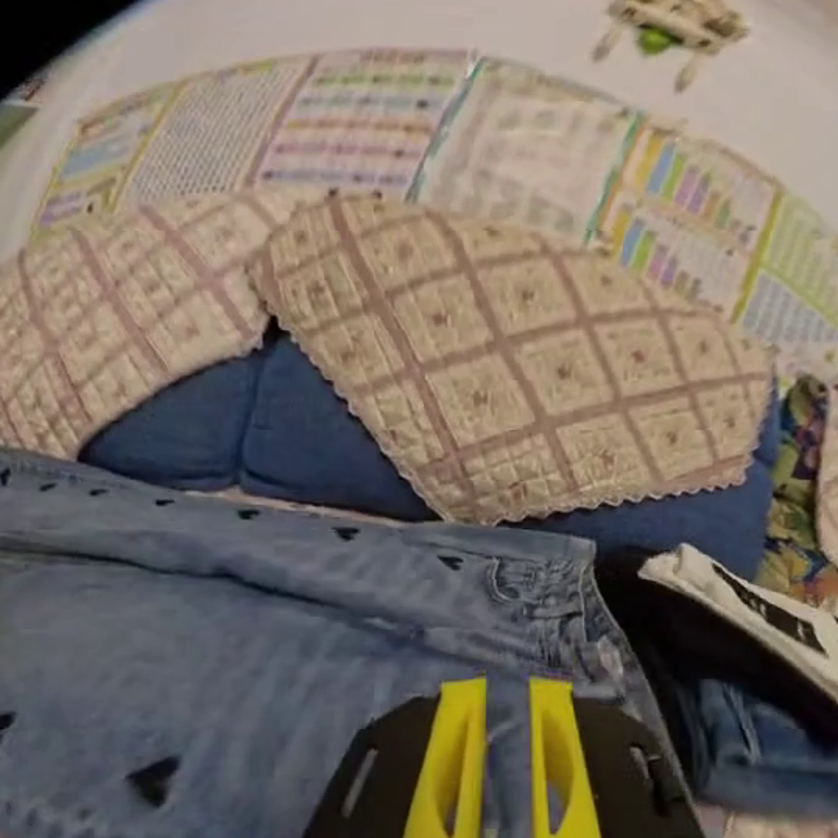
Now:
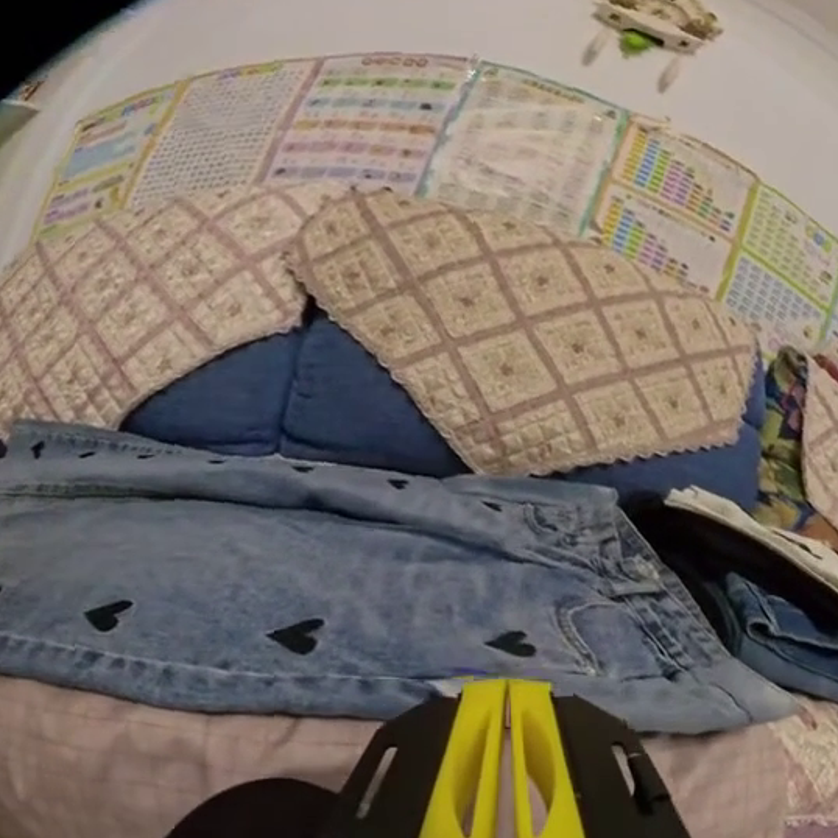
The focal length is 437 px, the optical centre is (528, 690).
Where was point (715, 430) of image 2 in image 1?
[720, 470]
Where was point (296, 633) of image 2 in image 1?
[151, 778]
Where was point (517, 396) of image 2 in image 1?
[489, 430]
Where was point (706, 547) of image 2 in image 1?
[679, 645]
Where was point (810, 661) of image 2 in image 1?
[799, 784]
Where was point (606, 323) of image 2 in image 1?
[598, 344]
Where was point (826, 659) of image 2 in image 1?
[819, 781]
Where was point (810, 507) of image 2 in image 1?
[823, 556]
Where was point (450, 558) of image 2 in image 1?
[363, 654]
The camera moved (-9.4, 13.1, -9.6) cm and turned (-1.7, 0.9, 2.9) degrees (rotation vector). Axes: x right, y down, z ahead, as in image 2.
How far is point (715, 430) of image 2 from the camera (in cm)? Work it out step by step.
Match in image 1: (720, 470)
Lens distortion: too large to triangulate
Depth by eye ≈ 107.3 cm
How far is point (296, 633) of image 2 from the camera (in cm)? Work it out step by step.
Match in image 1: (151, 778)
Lens distortion: too large to triangulate
Depth by eye ≈ 36.7 cm
